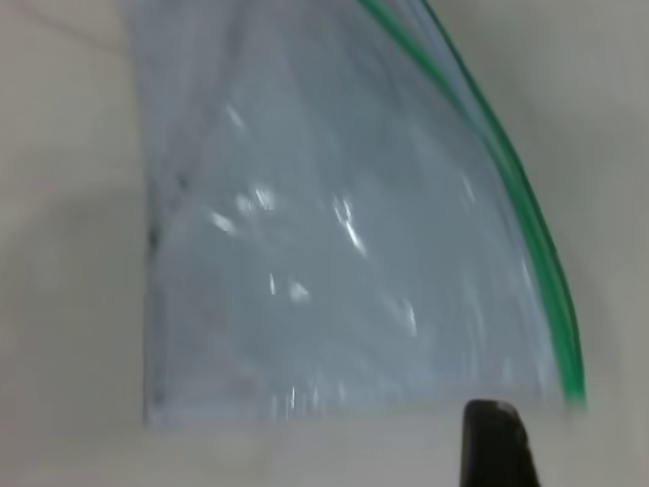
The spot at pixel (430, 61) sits 19.2 inches from the camera.
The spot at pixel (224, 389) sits 17.0 inches from the camera.
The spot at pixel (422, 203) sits 18.0 inches from the camera.
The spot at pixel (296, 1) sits 19.9 inches from the camera.
